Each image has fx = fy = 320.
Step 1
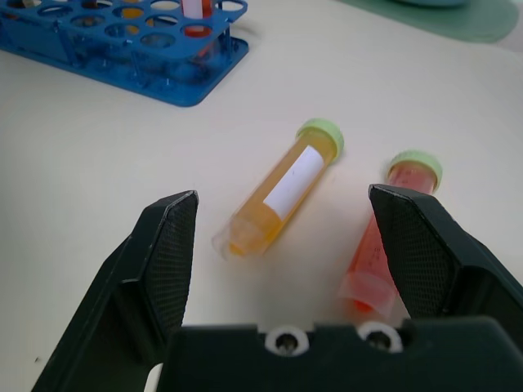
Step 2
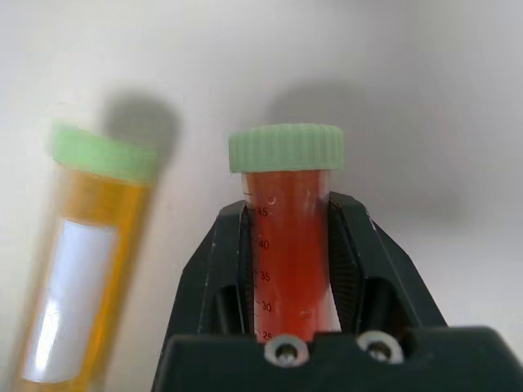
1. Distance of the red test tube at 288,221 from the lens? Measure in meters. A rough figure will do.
0.09
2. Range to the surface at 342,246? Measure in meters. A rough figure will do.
0.08
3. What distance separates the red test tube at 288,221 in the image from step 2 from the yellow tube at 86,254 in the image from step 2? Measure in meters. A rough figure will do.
0.06
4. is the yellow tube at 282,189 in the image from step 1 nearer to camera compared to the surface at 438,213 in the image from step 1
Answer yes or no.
no
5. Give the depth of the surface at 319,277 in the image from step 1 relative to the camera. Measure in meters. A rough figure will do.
0.17
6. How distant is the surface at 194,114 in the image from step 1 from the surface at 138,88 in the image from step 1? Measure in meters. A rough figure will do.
0.06
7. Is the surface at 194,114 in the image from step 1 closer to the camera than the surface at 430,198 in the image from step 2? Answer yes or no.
no
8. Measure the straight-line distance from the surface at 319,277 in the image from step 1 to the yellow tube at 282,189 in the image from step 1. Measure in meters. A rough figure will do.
0.05
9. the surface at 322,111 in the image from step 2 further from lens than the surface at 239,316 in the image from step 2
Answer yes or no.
yes
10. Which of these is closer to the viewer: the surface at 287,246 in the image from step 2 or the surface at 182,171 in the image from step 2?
surface at 287,246 in the image from step 2
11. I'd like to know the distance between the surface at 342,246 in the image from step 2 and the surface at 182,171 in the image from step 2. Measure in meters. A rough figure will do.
0.06
